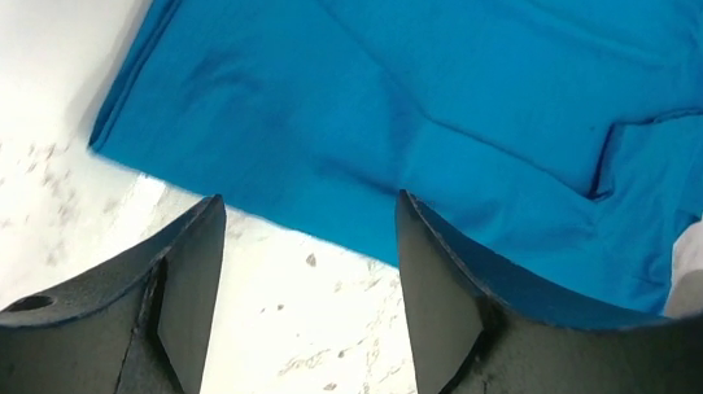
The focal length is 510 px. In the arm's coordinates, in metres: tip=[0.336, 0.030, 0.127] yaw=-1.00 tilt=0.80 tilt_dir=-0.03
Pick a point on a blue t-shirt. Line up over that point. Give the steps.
Blue t-shirt: pixel (436, 26)
Spot straight below the gripper: (191, 134)
Offset right in the picture: about 0.156 m
Offset up in the picture: about 0.048 m
Picture right, in the arm's axes = (cos(yaw), sin(yaw)) = (cos(-1.00), sin(-1.00)) = (0.540, -0.841)
Picture up, in the arm's axes = (-sin(yaw), cos(yaw)) = (0.841, 0.540)
Move = offset right * picture right + offset up * picture up = 0.156 * (0.540, -0.841) + 0.048 * (0.841, 0.540) = (0.125, -0.105) m
New position = tip + move = (0.336, 0.030) + (0.125, -0.105) = (0.461, -0.075) m
Length of the move = sqrt(0.125^2 + (-0.105)^2) = 0.163 m
Lined up to begin with (within 0.02 m)? 0.163 >= 0.02, so no
